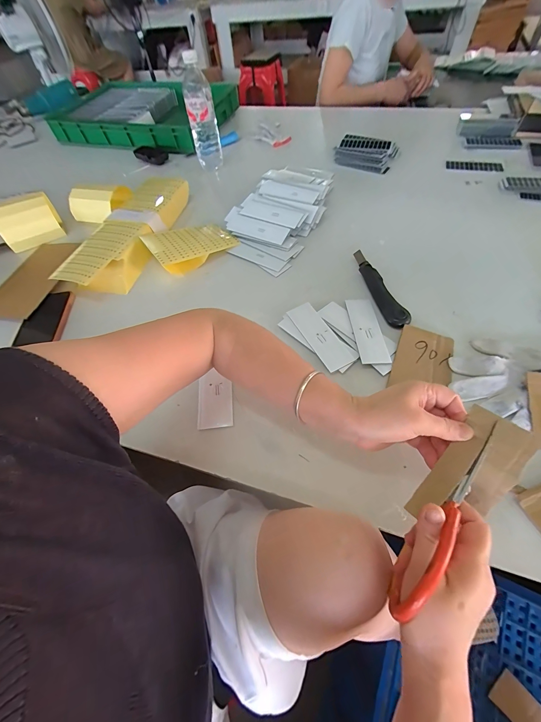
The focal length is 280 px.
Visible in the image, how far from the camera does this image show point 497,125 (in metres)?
0.760

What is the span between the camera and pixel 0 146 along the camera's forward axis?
974 millimetres

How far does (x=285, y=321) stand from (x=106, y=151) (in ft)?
3.200

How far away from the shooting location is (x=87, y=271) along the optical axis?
53.9cm

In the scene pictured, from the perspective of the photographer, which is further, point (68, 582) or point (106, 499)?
point (106, 499)

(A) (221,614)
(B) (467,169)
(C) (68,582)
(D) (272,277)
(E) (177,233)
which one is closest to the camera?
(C) (68,582)

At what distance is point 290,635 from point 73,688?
181 millimetres

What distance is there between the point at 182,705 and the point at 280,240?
649 mm

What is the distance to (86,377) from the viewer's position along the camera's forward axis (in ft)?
0.709

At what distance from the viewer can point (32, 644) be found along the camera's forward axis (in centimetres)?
15.1

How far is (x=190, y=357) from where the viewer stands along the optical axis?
29.9 centimetres

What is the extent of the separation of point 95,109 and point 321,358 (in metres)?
1.261

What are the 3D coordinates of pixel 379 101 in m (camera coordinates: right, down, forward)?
(0.392, -0.933, 1.025)

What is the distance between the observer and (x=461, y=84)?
1.205m

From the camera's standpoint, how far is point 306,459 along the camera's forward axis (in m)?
0.363

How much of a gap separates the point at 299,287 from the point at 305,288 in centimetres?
1.1

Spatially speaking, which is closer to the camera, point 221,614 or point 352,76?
point 221,614

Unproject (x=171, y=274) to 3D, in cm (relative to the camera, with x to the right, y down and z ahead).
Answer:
(-19.6, -17.2, 56.7)

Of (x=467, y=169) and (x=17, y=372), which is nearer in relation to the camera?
(x=17, y=372)

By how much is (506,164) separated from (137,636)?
1.054 meters

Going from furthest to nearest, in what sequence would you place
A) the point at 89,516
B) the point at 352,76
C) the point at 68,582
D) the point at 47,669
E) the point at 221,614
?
the point at 352,76 > the point at 221,614 > the point at 89,516 > the point at 68,582 > the point at 47,669

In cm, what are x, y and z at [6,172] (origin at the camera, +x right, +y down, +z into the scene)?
(-92.0, -65.8, 99.3)

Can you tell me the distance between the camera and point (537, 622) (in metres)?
0.539
